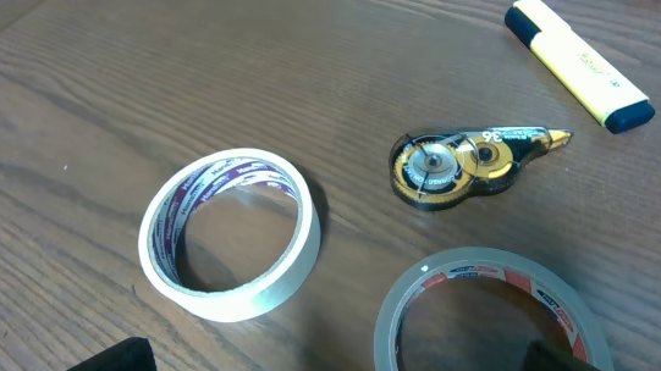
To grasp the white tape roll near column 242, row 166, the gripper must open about 87 mm.
